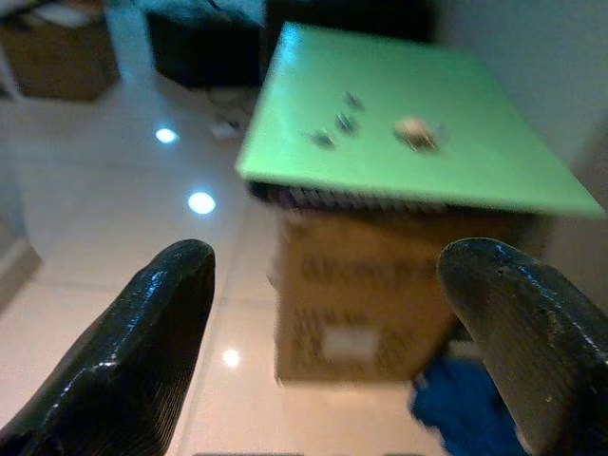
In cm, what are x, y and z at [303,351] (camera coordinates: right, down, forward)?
(-0.4, 24.6, 74.9)

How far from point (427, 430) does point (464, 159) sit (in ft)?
1.91

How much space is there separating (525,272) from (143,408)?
0.07m

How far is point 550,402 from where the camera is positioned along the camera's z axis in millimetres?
66

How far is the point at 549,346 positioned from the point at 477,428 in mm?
900

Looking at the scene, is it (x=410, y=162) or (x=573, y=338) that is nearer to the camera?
(x=573, y=338)

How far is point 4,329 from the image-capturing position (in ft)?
2.77

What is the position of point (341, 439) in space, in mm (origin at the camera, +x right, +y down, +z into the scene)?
(72, 430, 769)

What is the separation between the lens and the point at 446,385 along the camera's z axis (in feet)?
2.75

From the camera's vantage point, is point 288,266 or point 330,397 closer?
point 288,266

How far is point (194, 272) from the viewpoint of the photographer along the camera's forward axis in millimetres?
85

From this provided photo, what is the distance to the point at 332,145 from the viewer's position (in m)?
0.52

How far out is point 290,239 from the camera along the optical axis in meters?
0.52

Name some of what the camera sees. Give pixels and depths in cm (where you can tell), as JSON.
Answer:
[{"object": "keys", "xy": [416, 130], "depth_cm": 55.2}, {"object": "cardboard box", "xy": [366, 303]}]

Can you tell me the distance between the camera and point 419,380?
0.85 meters

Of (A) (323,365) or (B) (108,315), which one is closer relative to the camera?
(B) (108,315)

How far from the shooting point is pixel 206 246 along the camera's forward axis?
0.10 metres

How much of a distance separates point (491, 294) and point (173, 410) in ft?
0.23
